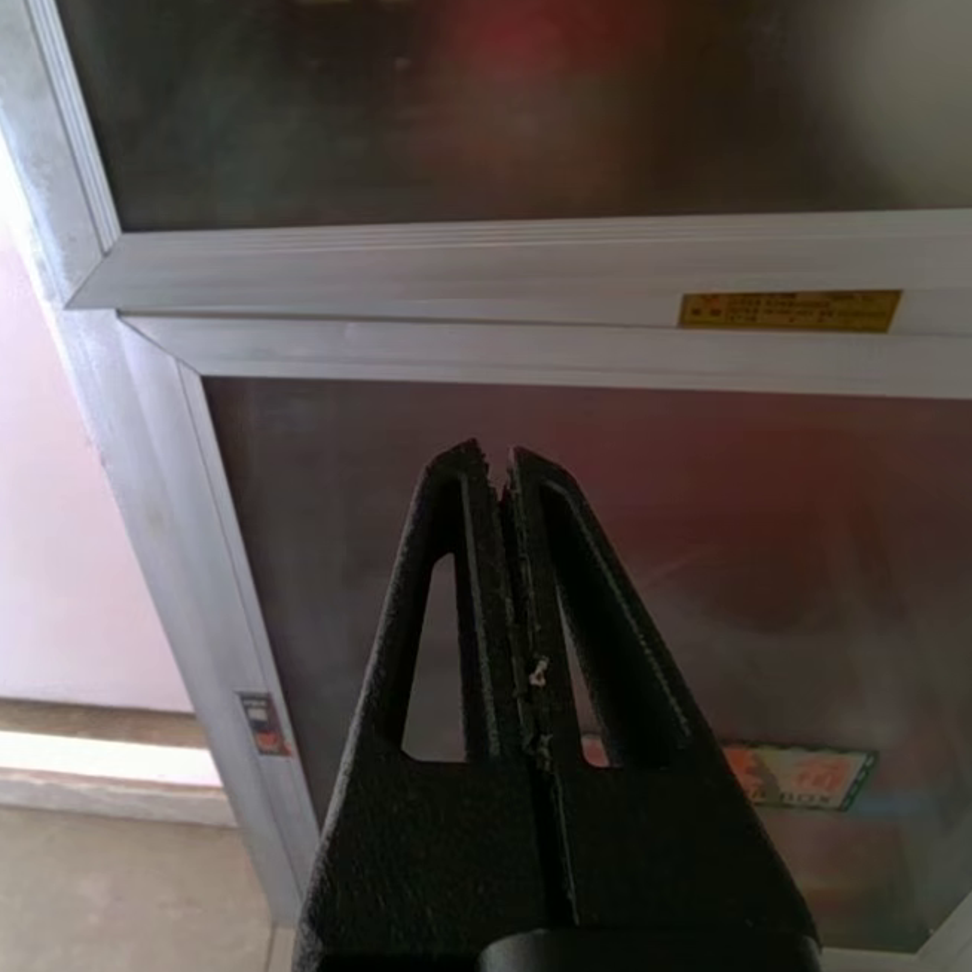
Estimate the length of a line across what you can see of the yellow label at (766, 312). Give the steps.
Actual size ≈ 8.7 cm
Edges: (679, 312), (895, 312)
Size in the image = 895 − 679 = 216 px
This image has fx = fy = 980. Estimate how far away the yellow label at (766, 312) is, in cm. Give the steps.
Depth = focal length × actual size / size in the image = 980 × 8.7 / 216 = 39.5 cm
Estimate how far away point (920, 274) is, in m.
0.394
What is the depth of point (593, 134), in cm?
38.3
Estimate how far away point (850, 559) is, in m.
0.521
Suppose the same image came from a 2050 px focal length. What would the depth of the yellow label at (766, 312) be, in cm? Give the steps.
Depth = focal length × actual size / size in the image = 2050 × 8.7 / 216 = 82.6 cm
